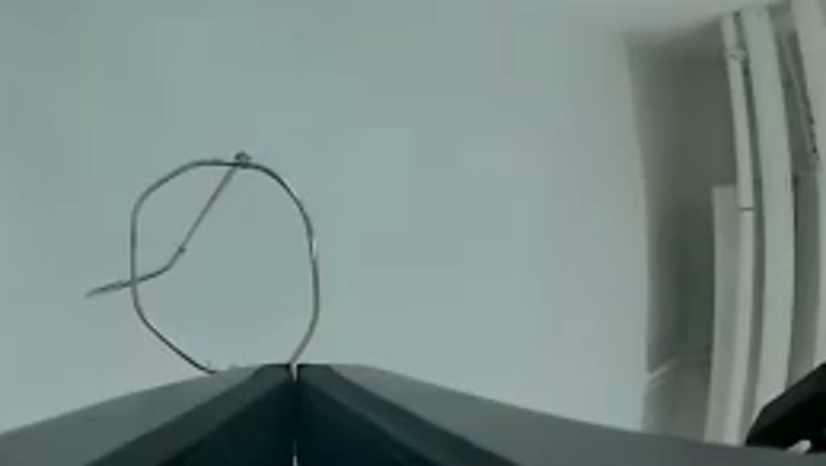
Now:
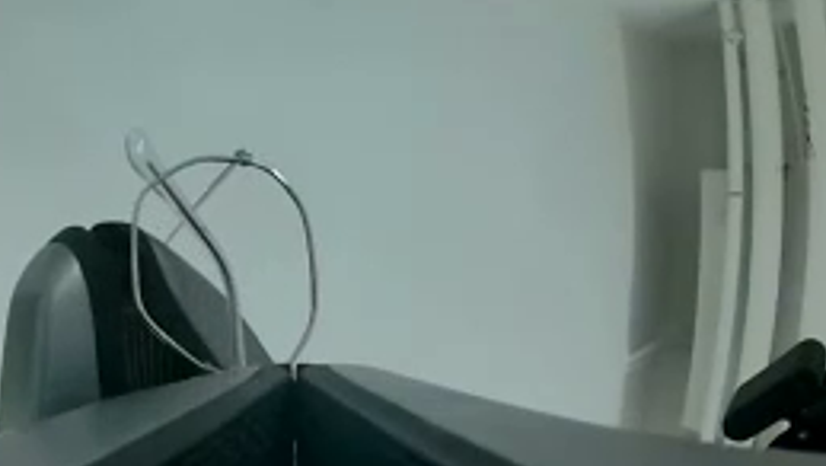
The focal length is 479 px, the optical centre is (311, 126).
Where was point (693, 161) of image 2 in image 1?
[704, 178]
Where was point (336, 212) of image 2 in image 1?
[349, 248]
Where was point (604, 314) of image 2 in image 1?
[620, 334]
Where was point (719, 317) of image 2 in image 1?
[736, 333]
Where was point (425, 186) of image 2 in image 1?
[435, 219]
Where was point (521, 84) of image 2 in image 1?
[526, 114]
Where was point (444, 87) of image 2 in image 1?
[450, 122]
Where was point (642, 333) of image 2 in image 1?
[660, 352]
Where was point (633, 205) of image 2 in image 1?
[645, 225]
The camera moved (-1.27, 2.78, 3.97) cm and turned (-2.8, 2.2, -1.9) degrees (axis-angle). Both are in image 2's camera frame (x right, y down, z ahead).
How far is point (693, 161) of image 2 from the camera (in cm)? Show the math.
Match in image 1: (704, 178)
Lens distortion: too large to triangulate
Depth by eye ≈ 126.7 cm
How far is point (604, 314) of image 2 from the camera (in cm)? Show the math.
Match in image 1: (620, 334)
Lens distortion: too large to triangulate
Depth by eye ≈ 108.8 cm
